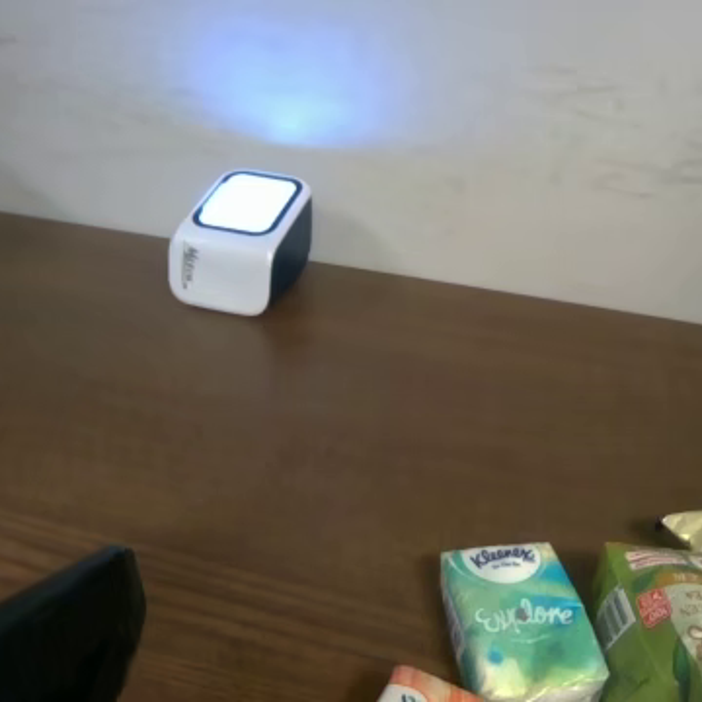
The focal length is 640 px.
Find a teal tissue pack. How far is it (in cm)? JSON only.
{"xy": [519, 624], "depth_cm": 26.1}
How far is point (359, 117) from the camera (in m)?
0.581
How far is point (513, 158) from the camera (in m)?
0.577
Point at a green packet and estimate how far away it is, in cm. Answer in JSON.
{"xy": [667, 630], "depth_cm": 24.0}
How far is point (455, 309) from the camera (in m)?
0.590
